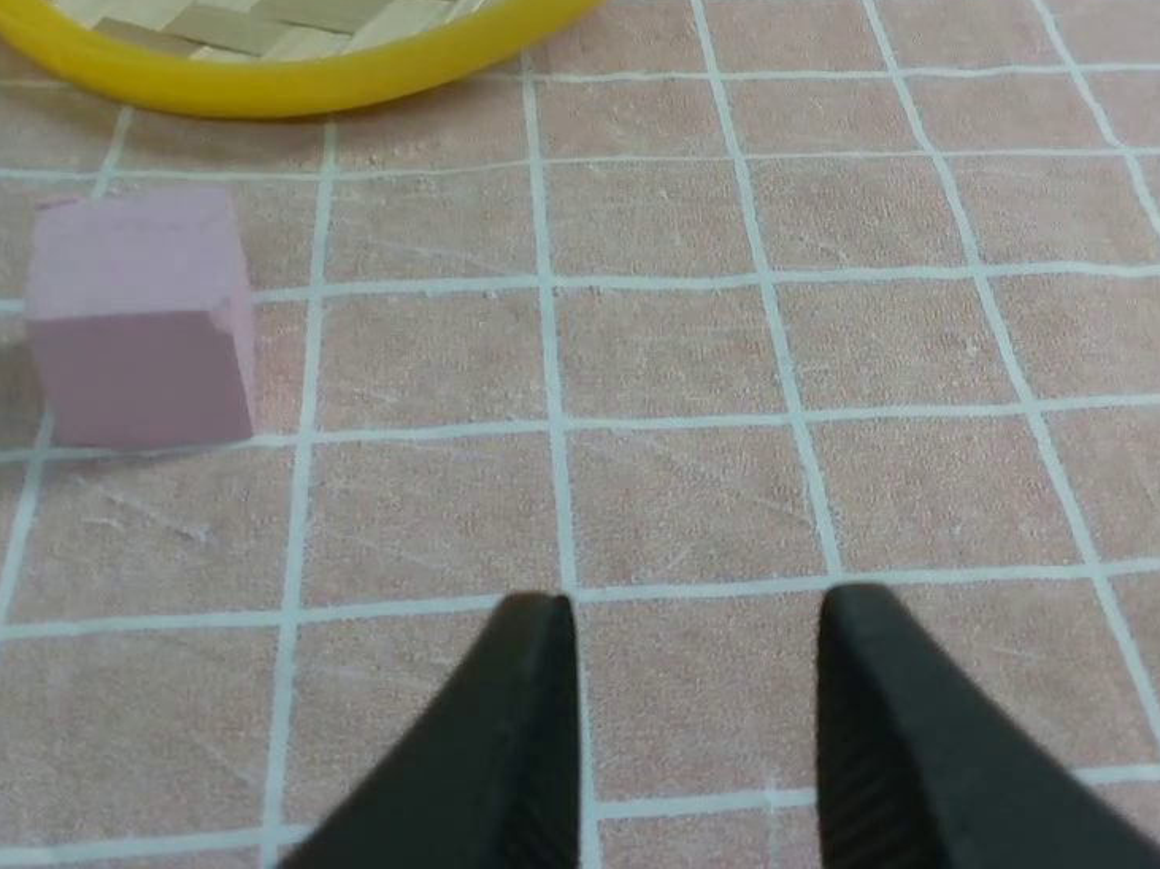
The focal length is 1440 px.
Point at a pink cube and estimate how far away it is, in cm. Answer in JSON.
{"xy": [140, 314], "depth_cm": 24.8}
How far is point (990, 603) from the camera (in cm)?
25.3
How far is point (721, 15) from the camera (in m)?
0.384
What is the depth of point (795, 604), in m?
0.251
